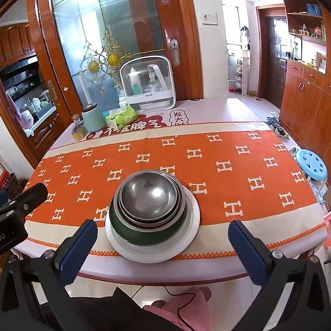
- What's the spatial distance between pixel x=194, y=114 and the dark green bowl near x=136, y=235? I need it in cm. No need to be exact. Digits only.
= 63
- How much extra distance from the camera does pixel x=88, y=213 have compared with pixel x=133, y=243? I need it in cm. No need to be exact. Digits only.
= 10
- am i right that pixel x=272, y=73 is further from camera than the dark green bowl near x=136, y=235
Yes or no?
= yes
- Depth reading at the white plate near x=189, y=234? I need it in cm. No need to be exact. Digits only.
= 30
